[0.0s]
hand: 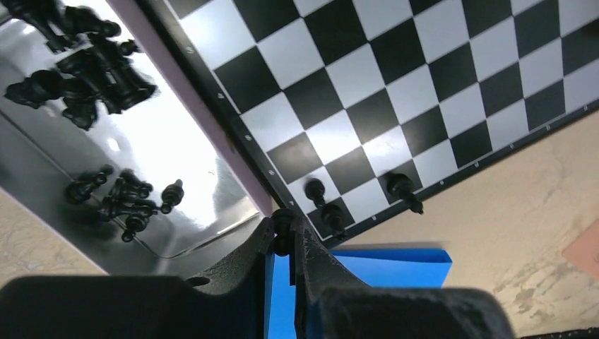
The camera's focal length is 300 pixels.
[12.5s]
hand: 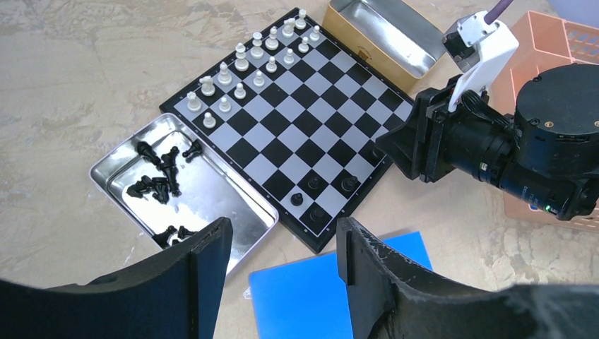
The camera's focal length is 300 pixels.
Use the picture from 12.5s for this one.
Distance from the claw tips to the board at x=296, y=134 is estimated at 28.0 centimeters.
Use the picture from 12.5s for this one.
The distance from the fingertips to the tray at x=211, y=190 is 26.0 centimeters.
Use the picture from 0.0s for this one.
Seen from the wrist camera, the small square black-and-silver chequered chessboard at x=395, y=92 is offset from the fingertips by 7.2 centimeters to the right.
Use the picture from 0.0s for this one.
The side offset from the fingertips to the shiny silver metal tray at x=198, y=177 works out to 7.3 centimeters to the left.
